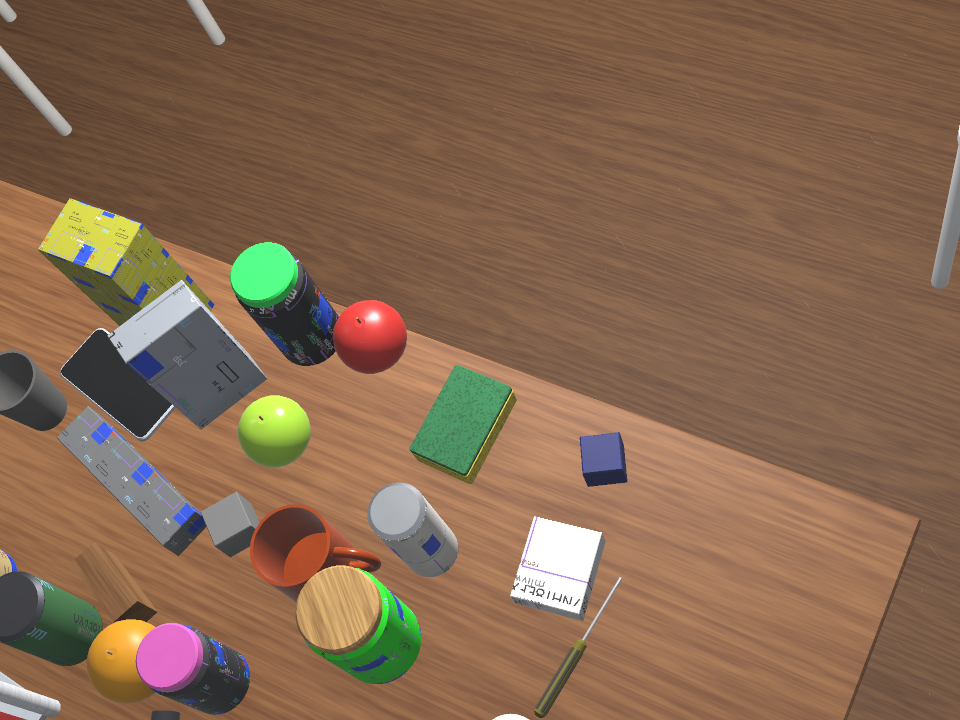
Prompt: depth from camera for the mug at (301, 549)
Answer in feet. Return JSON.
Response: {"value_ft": 4.2}

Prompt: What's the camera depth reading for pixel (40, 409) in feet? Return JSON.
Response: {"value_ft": 4.5}

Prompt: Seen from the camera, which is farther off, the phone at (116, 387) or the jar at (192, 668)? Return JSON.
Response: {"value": "phone"}

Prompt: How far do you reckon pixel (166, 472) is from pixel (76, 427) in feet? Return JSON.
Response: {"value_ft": 0.3}

